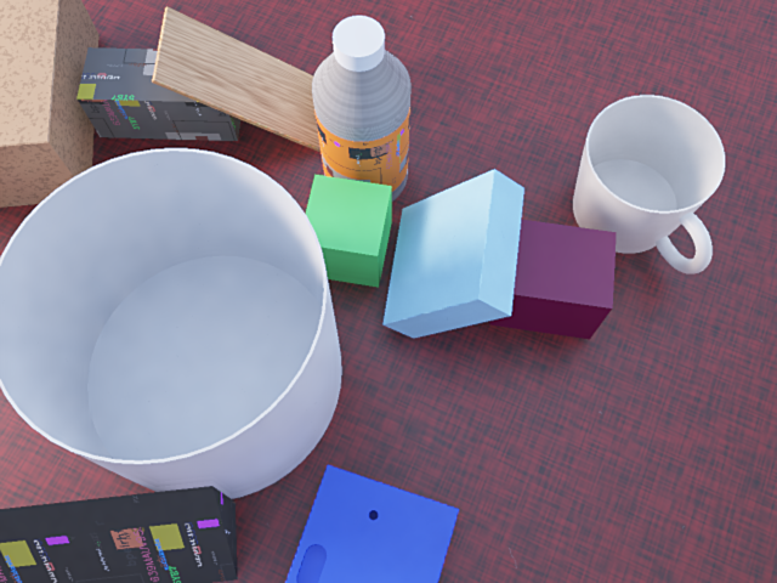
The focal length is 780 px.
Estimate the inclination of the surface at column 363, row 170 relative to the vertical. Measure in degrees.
0°.

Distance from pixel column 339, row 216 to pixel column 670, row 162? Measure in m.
0.25m.

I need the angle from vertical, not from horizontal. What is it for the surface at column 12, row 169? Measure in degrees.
0°.

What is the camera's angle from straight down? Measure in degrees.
22°.

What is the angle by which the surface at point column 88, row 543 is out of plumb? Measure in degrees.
35°.

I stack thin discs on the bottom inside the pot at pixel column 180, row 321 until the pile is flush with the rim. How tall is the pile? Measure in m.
0.14m.

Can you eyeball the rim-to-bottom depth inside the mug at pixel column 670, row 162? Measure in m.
0.07m.

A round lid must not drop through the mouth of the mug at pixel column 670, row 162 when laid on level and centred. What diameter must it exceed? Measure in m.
0.09m.

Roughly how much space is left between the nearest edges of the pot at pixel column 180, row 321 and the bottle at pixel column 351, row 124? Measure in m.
0.07m.

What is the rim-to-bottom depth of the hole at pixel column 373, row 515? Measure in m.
0.01m.

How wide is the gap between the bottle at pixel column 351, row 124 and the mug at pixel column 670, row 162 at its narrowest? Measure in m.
0.12m.

